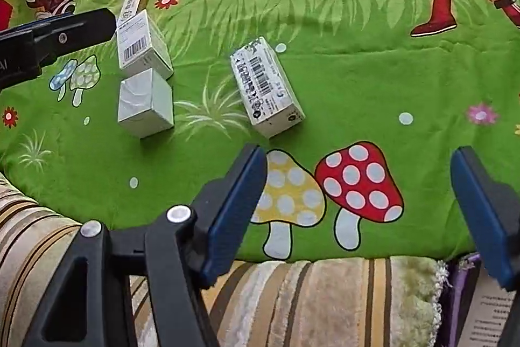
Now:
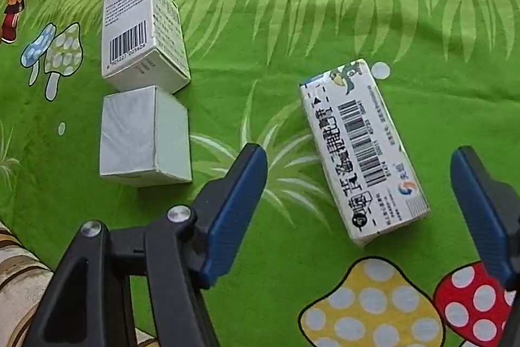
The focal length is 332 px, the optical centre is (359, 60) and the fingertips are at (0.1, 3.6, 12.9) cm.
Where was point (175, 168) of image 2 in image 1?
[163, 113]
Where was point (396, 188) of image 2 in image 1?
[275, 94]
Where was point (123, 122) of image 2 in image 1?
[133, 89]
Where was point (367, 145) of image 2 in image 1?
[262, 76]
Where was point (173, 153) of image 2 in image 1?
[163, 104]
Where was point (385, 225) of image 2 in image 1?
[270, 114]
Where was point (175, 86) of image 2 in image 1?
[164, 75]
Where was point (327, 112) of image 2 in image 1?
[242, 65]
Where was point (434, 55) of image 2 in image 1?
[314, 34]
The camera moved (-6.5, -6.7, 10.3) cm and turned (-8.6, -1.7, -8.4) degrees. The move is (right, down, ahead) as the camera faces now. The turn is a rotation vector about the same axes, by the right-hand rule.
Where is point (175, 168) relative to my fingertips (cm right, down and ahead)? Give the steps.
Match in image 1: (163, 113)
Lens distortion: too large to triangulate
Depth by eye ≈ 13.5 cm
Right of the camera ≈ -8.8 cm
Down from the camera ≈ 5.1 cm
Offset = (right, down, depth) − fingertips = (-8.8, 5.1, 13.5) − (0.1, 3.6, 12.9) = (-8.9, 1.5, 0.6) cm
Between the fingers? no
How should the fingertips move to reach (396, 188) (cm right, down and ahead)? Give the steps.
Match in image 1: (275, 94)
Lens distortion: small
With the camera's turn undone = (275, 94) rotated by (8.6, 1.7, 8.4) degrees = (285, 32)
Parallax in y = 32 − 188 = -156 px
Pixels from centre = 32 − 60 = -28 px
Depth = (focal length × move down − pixels from centre × move ahead) ÷ parallax = (332 × (-6.7) − (-28) × 10.3) ÷ (-156) = (-2224.4 − (-288.4)) ÷ (-156) = -1936 ÷ (-156) = 12.4 cm
Right of the camera ≈ 1.5 cm
Down from the camera ≈ 5.0 cm
Offset = (right, down, depth) − fingertips = (1.5, 5.0, 12.4) − (0.1, 3.6, 12.9) = (1.4, 1.4, -0.5) cm
Between the fingers? maybe
